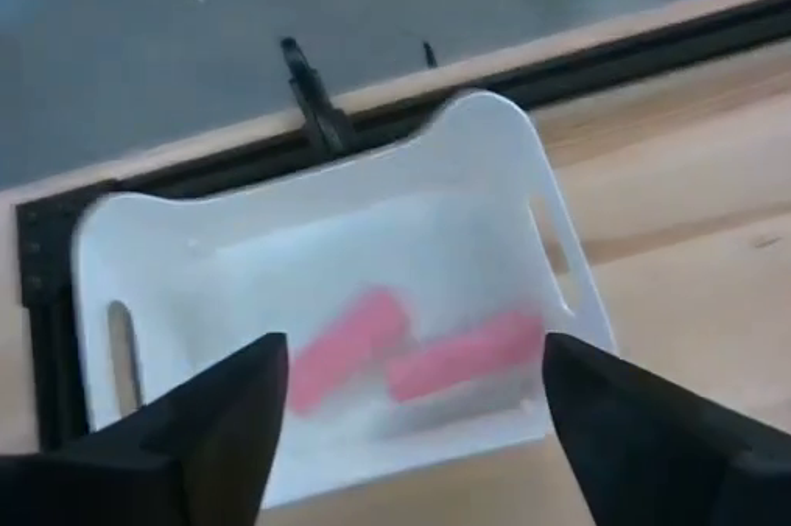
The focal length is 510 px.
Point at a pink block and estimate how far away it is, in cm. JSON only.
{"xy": [480, 352], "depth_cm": 26.1}
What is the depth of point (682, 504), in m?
0.065
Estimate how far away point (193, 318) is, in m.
0.278
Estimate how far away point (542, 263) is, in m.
0.269
